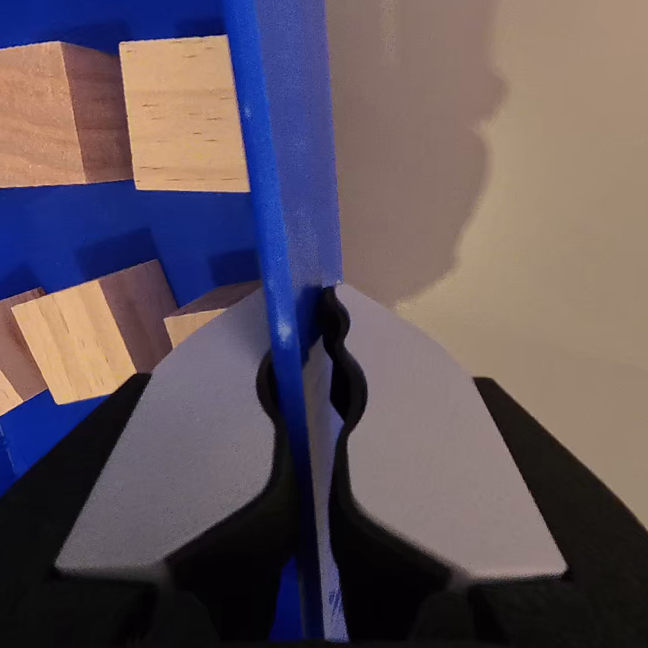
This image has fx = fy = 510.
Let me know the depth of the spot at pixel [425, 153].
about 301 millimeters

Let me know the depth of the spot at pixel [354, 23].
about 279 millimeters

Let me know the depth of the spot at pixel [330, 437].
about 132 millimeters

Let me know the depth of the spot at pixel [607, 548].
about 66 millimeters

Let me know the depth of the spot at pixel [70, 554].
about 63 millimeters

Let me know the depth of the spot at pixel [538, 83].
about 278 millimeters

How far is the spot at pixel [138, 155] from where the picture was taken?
about 147 millimeters

